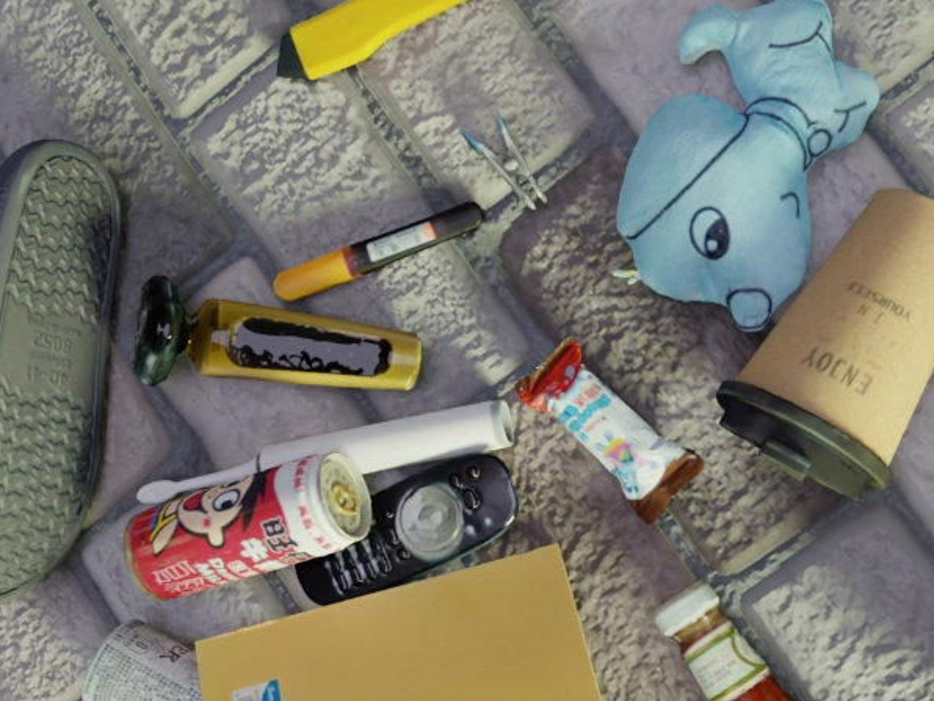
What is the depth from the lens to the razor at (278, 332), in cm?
79.0
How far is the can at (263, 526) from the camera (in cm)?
78.5
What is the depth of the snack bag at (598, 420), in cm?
75.5
